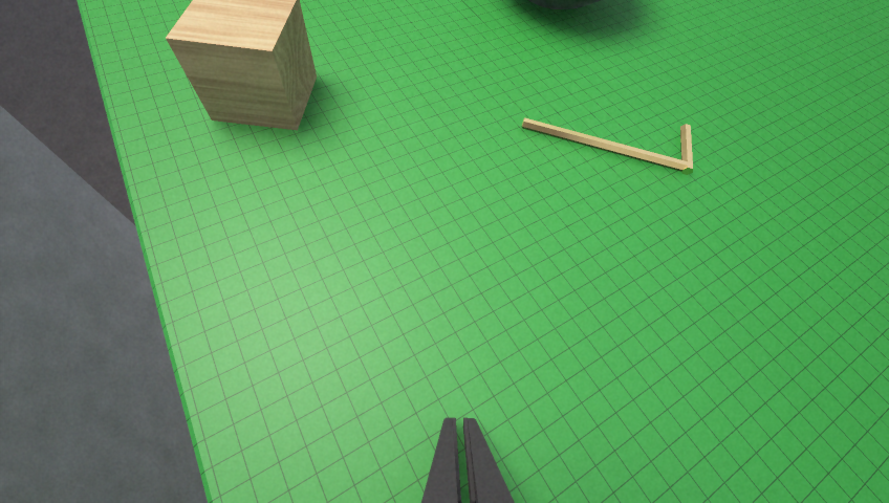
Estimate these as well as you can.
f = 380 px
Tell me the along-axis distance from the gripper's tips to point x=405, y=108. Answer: About 11.1cm
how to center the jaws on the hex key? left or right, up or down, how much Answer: Right 8.4cm, then up 7.8cm
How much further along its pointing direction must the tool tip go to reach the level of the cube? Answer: About 7.1cm
